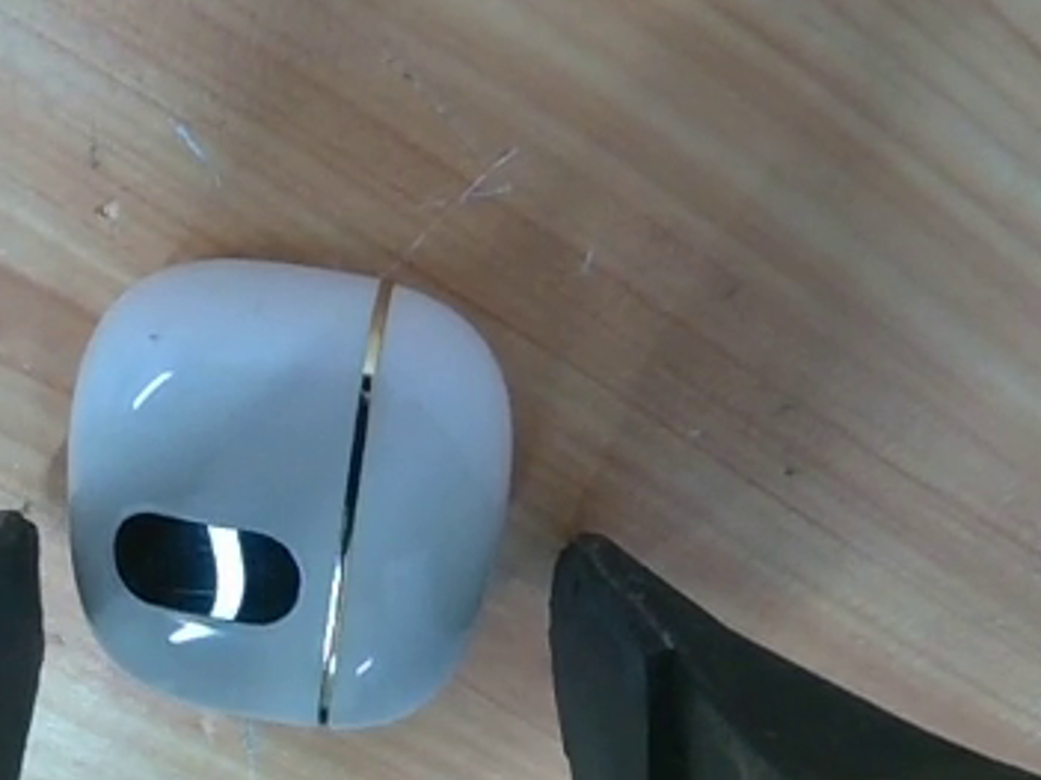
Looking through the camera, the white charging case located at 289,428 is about 118 millimeters away.
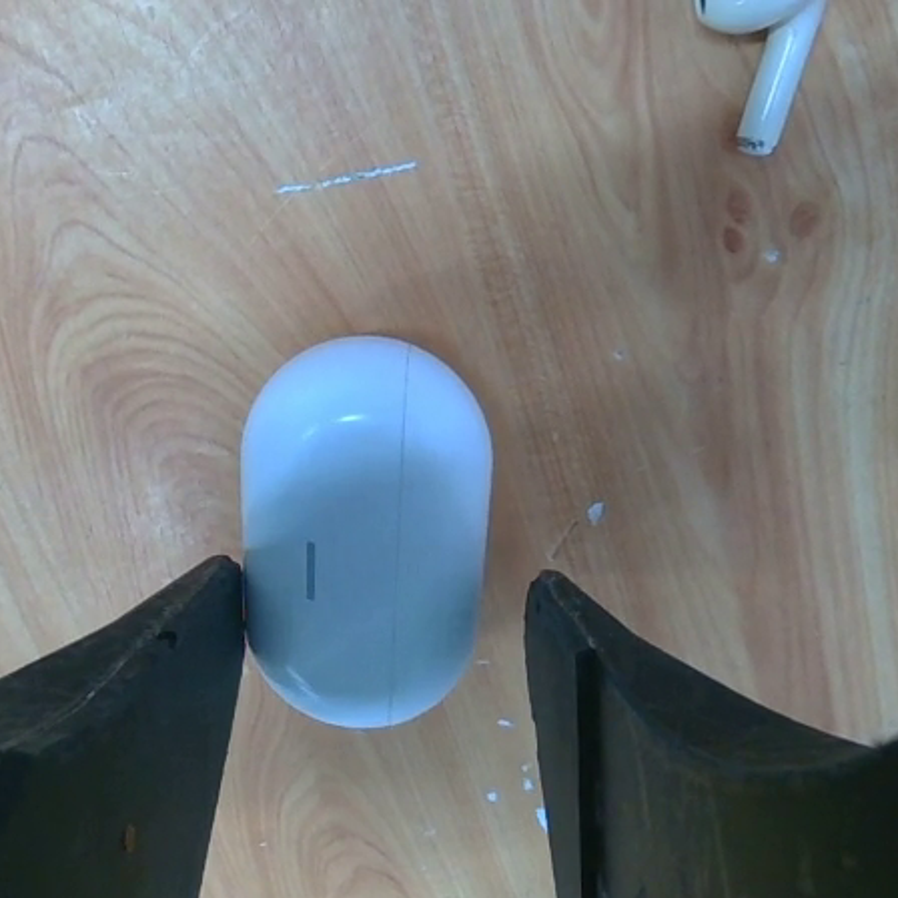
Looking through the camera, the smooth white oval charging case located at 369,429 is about 124 millimeters away.
